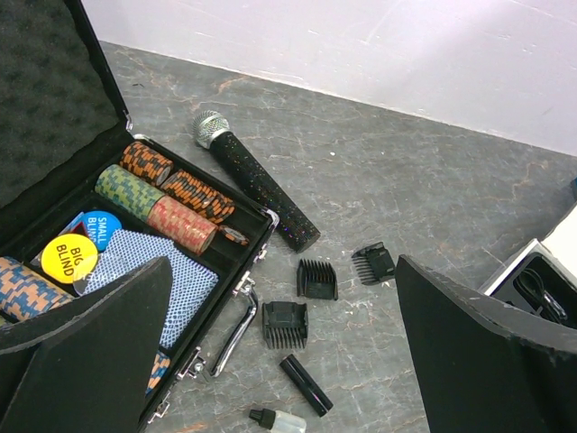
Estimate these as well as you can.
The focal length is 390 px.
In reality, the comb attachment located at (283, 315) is 2.0 inches wide.
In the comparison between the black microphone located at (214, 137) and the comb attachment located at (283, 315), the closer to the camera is the comb attachment.
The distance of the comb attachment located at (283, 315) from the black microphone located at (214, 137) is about 9.6 inches.
